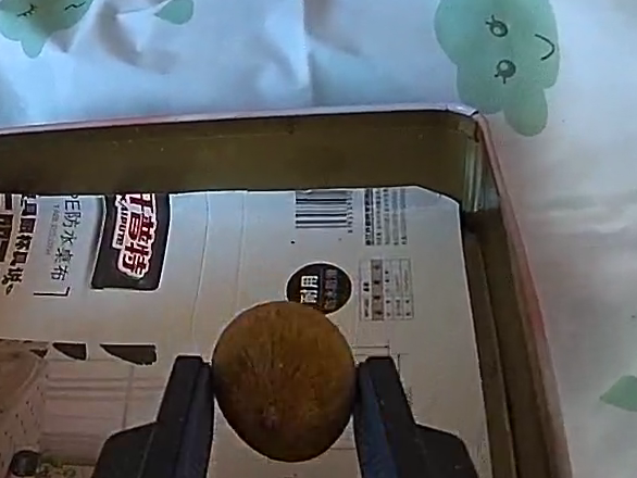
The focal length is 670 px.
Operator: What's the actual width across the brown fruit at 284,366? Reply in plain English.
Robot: To fit around the brown fruit at 284,366, the fingers should spread 2.4 centimetres.
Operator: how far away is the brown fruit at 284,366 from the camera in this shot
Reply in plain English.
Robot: From where the picture was taken, the brown fruit at 284,366 is about 11.1 centimetres away.
